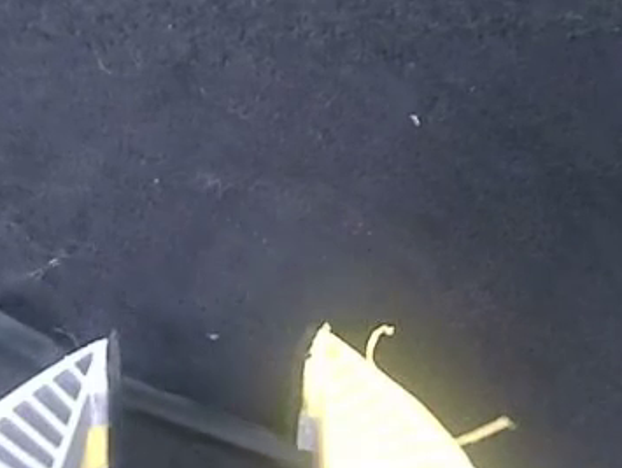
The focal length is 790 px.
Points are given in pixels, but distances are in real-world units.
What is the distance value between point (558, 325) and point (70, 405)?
0.287 feet

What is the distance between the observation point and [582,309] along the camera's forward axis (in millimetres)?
149

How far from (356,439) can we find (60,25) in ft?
0.251

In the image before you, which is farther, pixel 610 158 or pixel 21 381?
pixel 610 158

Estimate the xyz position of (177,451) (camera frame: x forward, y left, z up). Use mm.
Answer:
(132, 22, -37)

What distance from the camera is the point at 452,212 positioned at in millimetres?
141

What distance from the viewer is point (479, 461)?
14.6cm

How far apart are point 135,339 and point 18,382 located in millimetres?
20

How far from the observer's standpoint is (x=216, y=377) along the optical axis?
5.23 inches

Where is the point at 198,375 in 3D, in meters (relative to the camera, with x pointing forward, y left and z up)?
(0.132, 0.019, -0.024)

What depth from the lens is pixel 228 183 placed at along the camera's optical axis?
13.1 centimetres

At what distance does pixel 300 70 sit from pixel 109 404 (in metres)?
0.062

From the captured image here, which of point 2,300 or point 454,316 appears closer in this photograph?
point 2,300

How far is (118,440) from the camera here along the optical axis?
125 millimetres

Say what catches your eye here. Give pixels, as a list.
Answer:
- thin black cable [186,412]

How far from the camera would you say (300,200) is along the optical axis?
13.4 centimetres

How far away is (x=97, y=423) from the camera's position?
0.351ft
